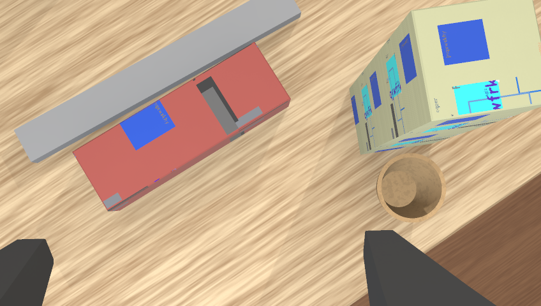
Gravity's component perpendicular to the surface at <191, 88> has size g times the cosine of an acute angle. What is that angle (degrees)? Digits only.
0

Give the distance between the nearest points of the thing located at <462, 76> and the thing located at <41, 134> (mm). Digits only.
68

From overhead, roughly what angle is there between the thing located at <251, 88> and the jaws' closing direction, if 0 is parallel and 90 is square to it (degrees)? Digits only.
31

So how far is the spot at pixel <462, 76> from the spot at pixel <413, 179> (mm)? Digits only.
178

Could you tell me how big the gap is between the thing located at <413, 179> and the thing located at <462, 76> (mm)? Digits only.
6

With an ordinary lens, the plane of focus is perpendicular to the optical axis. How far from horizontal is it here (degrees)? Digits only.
5

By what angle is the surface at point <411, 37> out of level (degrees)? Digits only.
90

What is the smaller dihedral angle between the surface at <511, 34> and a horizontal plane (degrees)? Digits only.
0

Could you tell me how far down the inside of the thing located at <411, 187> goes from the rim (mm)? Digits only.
36

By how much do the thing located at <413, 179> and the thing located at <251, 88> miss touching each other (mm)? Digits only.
81

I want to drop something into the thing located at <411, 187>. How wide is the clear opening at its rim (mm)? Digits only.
42

